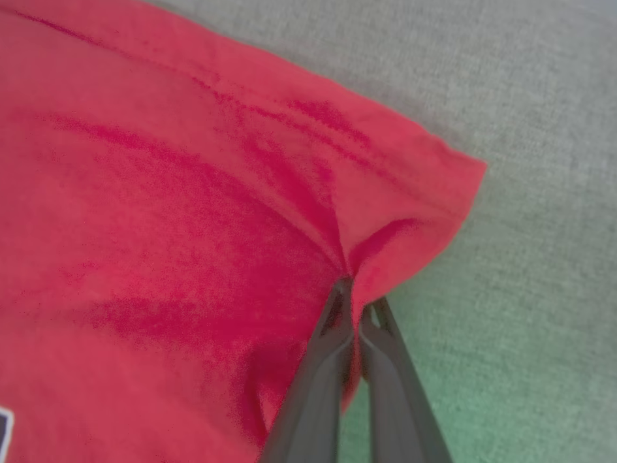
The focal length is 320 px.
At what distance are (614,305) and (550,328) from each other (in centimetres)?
2.7

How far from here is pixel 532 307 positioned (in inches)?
4.16

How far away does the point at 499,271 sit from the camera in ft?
0.351

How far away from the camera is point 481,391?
4.20 inches

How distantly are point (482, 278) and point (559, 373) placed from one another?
0.148ft

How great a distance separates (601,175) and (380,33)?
0.098m

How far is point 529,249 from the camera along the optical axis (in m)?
0.107

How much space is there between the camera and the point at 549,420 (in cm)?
10.5

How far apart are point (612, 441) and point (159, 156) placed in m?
0.189

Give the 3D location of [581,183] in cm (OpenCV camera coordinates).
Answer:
(10.0, -1.8, 10.7)

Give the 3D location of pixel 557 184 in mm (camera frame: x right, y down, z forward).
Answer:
(91, -17, 107)

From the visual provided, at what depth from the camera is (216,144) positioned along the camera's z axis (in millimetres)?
104

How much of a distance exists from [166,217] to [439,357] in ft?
0.334

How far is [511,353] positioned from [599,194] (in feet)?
0.221

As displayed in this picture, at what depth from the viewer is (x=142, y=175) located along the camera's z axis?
0.108 meters

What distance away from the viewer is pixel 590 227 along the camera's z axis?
0.105 meters

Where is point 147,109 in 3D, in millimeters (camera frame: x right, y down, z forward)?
(-51, -39, 108)

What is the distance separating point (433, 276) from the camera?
109 millimetres
